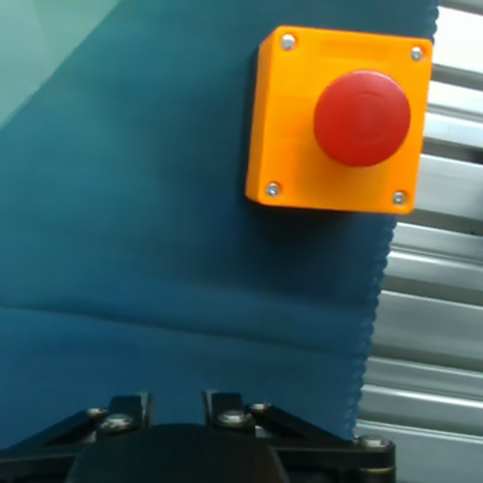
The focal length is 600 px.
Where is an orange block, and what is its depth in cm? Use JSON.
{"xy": [341, 79], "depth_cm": 24.7}
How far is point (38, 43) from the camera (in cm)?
31.7
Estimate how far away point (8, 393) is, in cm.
33.7
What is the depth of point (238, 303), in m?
0.342
